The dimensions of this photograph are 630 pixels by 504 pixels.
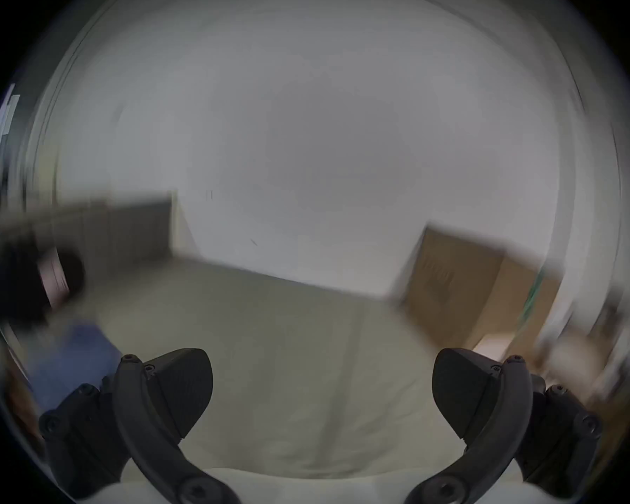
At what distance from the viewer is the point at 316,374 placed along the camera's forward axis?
0.48m

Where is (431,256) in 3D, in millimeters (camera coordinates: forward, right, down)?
(908, 592, 20)

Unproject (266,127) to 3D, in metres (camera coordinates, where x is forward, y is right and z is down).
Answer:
(0.914, -0.259, -0.659)

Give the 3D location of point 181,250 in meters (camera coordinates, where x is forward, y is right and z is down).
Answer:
(1.160, -0.901, -0.018)

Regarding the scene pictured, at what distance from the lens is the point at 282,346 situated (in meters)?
0.57

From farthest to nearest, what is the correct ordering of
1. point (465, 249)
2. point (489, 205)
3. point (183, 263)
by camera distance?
1. point (183, 263)
2. point (489, 205)
3. point (465, 249)

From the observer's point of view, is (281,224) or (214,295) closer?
(214,295)

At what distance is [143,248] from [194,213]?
0.38m

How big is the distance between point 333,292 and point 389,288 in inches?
13.03

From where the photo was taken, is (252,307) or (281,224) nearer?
(252,307)

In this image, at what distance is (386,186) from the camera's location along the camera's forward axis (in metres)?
0.96

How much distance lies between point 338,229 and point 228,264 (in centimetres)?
69.2

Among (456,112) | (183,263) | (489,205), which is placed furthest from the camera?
(183,263)

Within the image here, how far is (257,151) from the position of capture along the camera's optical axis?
95.7 centimetres

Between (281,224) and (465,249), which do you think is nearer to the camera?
(465,249)

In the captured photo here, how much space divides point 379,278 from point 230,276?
33.36 inches

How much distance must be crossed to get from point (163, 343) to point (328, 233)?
0.90m

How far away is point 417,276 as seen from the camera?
3.438 ft

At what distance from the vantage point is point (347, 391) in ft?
1.38

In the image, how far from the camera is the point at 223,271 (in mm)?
1107

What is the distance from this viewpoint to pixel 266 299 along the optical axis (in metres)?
0.86

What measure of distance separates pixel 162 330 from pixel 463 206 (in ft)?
5.12

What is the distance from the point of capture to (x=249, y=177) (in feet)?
3.28
